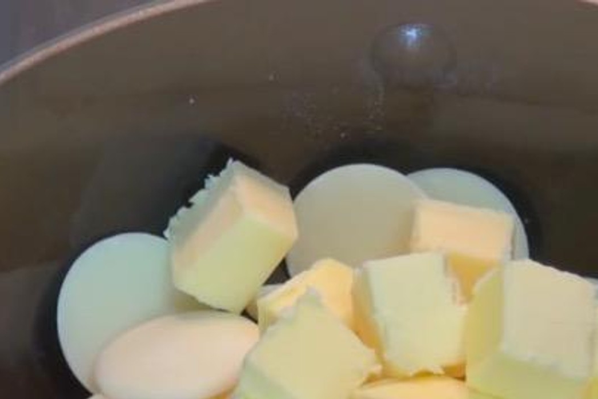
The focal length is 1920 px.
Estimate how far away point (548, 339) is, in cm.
31.8
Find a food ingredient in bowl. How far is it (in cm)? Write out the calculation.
Location: (176, 359)
Edges: (95, 380), (257, 336)
Apparent span = sqrt((257 - 95)^2 + (380 - 336)^2) = 168 px
Actual span ≈ 3.0 cm
Distance from the camera = focal length * actual span / apparent span = 1920 * 3.0 / 168 = 34.3 cm
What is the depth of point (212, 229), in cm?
34.2
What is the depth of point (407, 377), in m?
0.326
